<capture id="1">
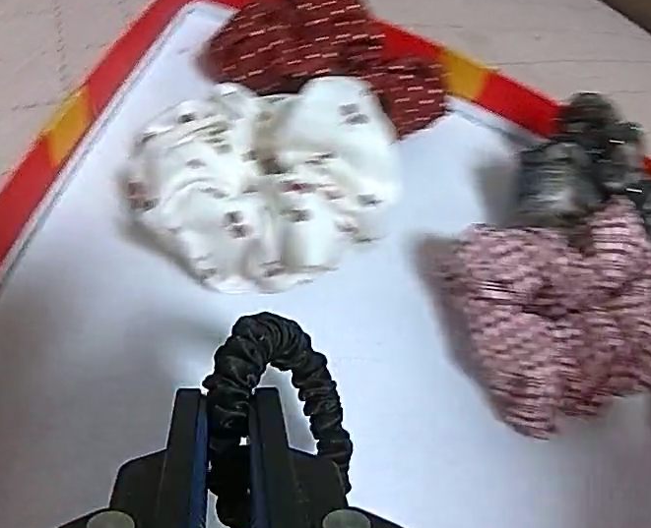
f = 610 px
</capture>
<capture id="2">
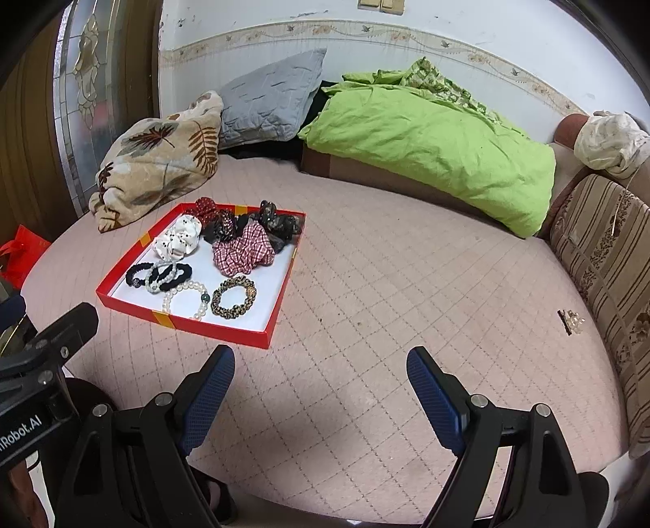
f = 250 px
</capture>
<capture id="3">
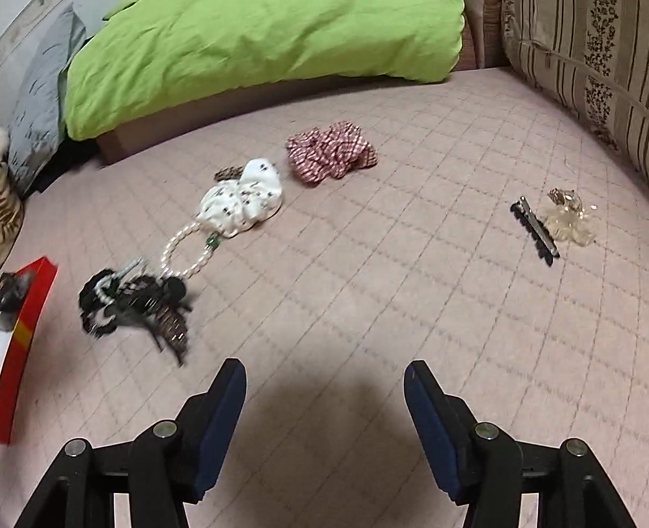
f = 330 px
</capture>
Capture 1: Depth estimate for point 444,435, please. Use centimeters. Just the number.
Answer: 18.8
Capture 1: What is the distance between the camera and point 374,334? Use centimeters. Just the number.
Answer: 20.0
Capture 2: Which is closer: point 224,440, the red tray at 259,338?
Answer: point 224,440
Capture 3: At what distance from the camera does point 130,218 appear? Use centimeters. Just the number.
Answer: 37.2
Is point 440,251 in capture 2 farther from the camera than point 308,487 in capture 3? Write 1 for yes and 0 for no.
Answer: 1
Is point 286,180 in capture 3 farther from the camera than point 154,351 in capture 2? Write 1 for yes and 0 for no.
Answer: 1
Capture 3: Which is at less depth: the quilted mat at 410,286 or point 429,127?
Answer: quilted mat at 410,286
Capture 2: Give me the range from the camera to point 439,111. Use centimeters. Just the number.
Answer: 51.8
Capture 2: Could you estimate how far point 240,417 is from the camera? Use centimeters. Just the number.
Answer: 20.0
